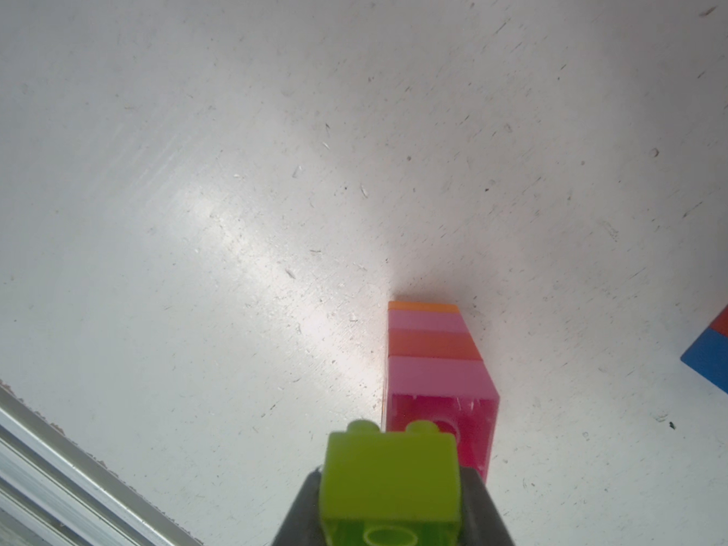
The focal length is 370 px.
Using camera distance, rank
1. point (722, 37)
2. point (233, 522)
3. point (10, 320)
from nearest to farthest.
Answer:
point (722, 37), point (10, 320), point (233, 522)

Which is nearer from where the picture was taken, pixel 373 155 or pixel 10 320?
pixel 373 155

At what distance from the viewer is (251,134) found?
14.9cm

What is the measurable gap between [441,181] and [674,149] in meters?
0.093

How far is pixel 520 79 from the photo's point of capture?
5.55 inches

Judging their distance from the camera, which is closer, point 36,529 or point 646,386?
point 646,386

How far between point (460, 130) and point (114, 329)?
178mm

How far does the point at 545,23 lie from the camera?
13.6 centimetres

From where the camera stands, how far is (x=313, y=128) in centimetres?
14.7

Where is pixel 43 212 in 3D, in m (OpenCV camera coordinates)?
(-0.139, -0.024, 0.159)

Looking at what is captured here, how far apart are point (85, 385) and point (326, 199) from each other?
0.500 ft

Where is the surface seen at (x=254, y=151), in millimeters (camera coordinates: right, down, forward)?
(-44, -46, 150)

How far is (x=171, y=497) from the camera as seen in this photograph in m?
0.203

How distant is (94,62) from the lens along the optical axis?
0.469 ft

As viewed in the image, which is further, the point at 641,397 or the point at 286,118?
the point at 641,397

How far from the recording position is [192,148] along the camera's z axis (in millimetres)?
151

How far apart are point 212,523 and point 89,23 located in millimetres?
232

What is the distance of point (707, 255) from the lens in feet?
0.516

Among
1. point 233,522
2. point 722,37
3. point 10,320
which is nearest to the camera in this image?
point 722,37

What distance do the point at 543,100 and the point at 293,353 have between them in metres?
0.147

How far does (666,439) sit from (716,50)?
16.6 cm

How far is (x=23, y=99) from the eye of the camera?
0.483 feet

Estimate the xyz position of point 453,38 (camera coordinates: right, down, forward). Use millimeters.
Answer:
(34, -82, 138)
